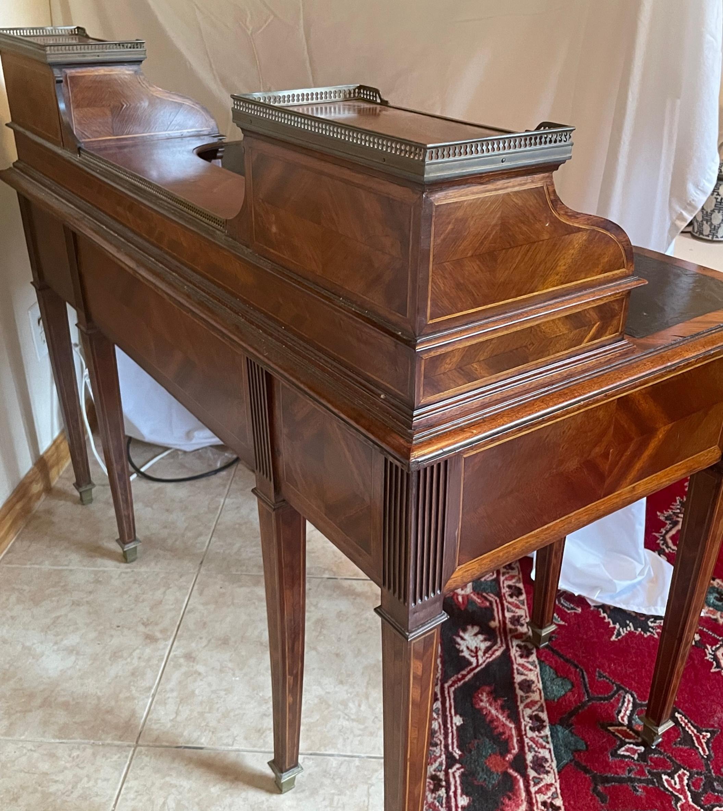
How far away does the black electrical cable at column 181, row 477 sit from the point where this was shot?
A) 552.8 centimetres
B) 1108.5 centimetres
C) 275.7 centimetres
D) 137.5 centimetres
C)
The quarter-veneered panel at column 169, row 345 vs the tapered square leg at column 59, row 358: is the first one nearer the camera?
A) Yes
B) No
A)
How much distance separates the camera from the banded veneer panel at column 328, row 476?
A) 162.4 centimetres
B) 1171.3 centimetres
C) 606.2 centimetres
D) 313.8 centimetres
A)
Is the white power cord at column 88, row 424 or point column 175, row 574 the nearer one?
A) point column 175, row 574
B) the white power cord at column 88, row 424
A)
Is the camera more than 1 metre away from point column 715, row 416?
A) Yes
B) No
A)
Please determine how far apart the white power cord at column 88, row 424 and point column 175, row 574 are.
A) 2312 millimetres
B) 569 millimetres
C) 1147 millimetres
B)
